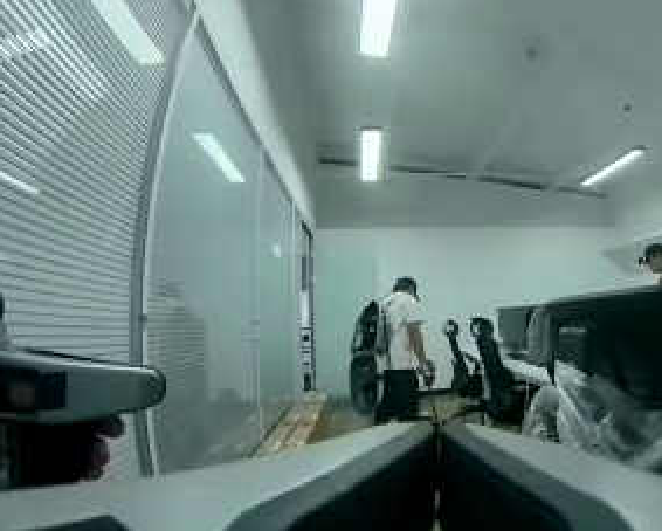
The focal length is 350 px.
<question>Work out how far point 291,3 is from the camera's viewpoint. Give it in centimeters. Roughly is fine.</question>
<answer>261 cm</answer>
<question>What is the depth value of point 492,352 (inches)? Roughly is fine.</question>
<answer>97 in</answer>
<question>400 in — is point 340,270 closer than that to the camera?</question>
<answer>yes</answer>
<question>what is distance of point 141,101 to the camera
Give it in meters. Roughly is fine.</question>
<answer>1.16 m</answer>
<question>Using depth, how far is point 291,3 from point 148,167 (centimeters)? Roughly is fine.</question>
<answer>229 cm</answer>
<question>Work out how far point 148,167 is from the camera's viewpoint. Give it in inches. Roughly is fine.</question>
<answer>48 in</answer>
